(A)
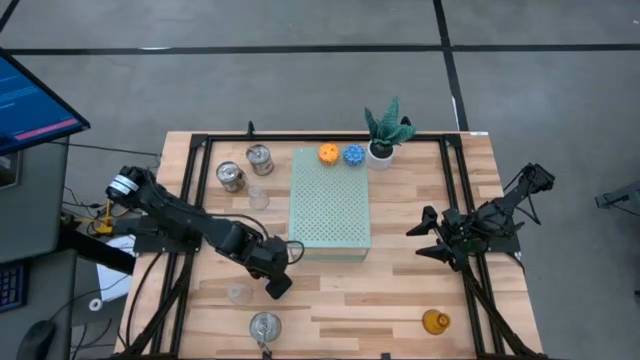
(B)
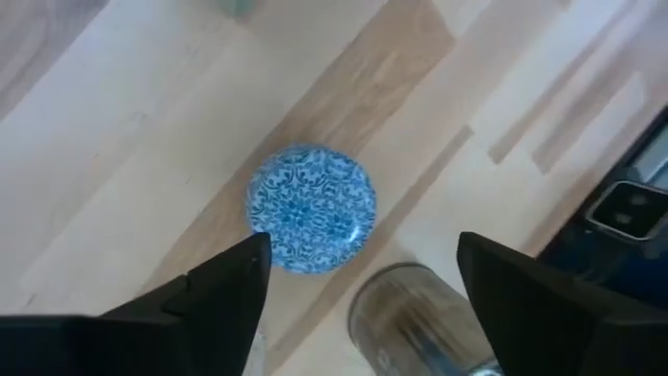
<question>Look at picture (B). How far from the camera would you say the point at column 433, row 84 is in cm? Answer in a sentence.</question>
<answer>The point at column 433, row 84 is at a depth of 21.5 cm.</answer>
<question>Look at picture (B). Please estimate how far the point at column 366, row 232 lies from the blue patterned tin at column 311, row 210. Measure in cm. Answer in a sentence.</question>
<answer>The distance from the point at column 366, row 232 to the blue patterned tin at column 311, row 210 is 3.3 cm.</answer>
